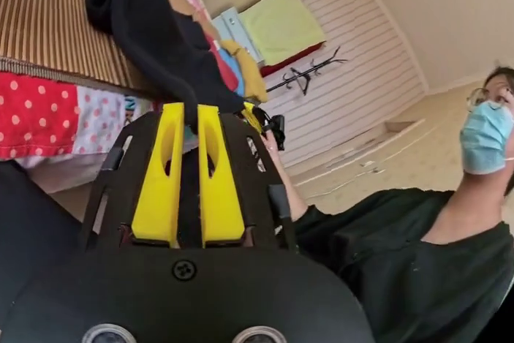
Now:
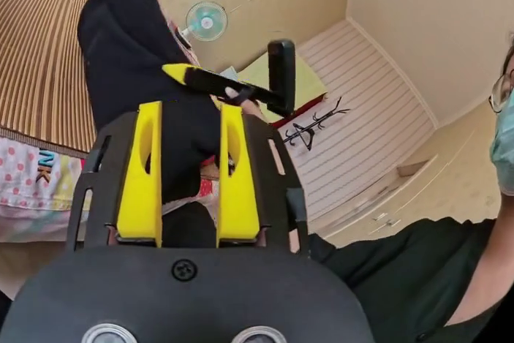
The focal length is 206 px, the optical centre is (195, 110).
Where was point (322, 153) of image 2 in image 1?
[316, 99]
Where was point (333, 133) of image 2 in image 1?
[328, 80]
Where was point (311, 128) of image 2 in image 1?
[307, 73]
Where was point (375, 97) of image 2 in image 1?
[372, 52]
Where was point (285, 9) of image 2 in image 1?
out of view
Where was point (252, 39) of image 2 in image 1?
out of view
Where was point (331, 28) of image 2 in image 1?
out of view
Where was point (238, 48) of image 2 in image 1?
out of view
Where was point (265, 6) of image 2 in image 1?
out of view
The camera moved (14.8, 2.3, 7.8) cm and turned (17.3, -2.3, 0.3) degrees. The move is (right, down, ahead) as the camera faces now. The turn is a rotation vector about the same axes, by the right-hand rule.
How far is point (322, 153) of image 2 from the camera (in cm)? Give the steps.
Same point in image 1: (316, 99)
Lens distortion: too large to triangulate
Depth by eye ≈ 285.1 cm
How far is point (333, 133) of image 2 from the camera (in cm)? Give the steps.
Same point in image 1: (328, 80)
Lens distortion: too large to triangulate
Depth by eye ≈ 283.1 cm
